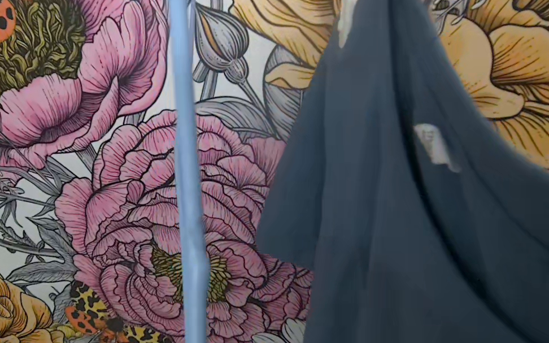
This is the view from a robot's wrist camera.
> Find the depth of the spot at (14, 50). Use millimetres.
338 millimeters.
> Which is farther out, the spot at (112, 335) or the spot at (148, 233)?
The spot at (112, 335).
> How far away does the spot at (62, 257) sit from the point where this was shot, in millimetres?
443 millimeters.
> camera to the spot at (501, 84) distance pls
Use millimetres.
365 millimeters.
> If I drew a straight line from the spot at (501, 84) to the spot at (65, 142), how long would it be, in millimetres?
415 millimeters.
